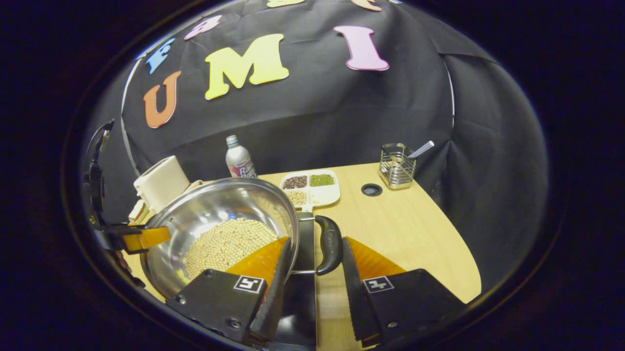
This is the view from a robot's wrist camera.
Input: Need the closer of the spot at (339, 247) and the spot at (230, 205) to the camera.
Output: the spot at (339, 247)
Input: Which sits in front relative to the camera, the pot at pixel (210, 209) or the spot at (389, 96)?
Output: the pot at pixel (210, 209)
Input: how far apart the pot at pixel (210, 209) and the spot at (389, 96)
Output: roughly 69.2 centimetres
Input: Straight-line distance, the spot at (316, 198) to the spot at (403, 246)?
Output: roughly 23.0 centimetres
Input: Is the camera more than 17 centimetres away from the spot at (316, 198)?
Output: yep
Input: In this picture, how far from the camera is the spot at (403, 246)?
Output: roughly 21.5 centimetres
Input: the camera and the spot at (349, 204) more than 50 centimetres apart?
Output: nope
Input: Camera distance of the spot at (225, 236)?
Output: roughly 21.3 centimetres
